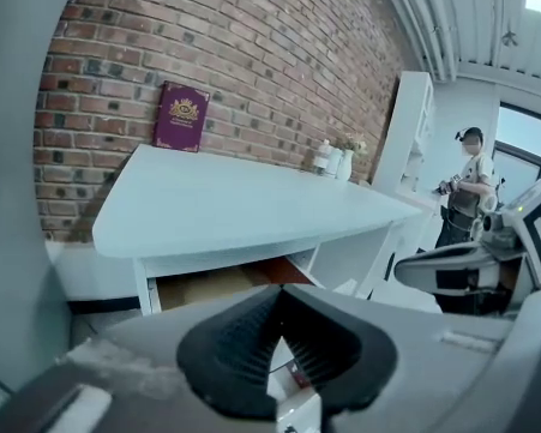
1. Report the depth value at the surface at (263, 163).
~79.6 cm
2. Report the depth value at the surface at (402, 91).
~114.9 cm
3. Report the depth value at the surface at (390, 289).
~132.5 cm
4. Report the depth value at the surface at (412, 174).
~170.6 cm
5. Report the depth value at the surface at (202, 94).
~50.6 cm
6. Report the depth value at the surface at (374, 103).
~114.9 cm
